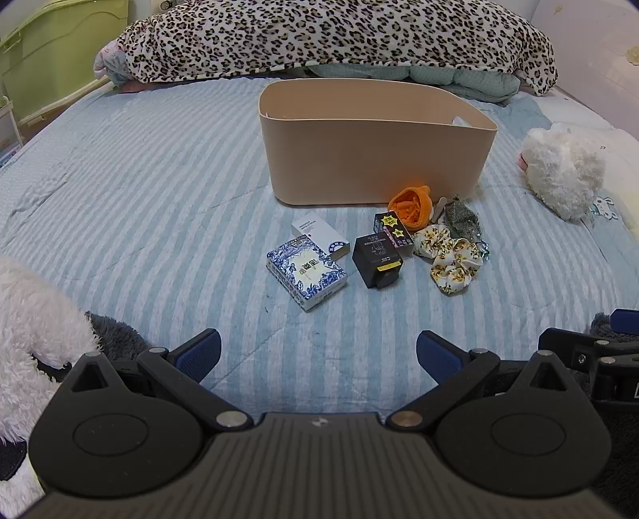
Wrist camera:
In the comparison between the blue-and-white patterned box seen at x=305, y=274 and the white plush toy seen at x=563, y=171, the closer to the camera is the blue-and-white patterned box.
The beige bin seen at x=375, y=159 appears at a camera distance of 313 mm.
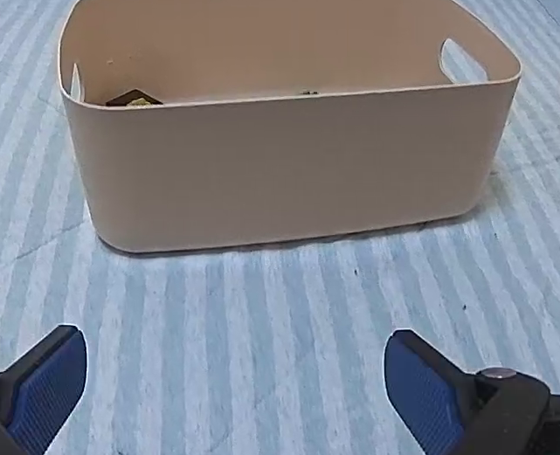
In the comparison between pixel x=267, y=53 and the beige plastic bin seen at x=290, y=155, the closer to the camera is the beige plastic bin seen at x=290, y=155.
Pixel x=498, y=41 appears at a camera distance of 432 mm.
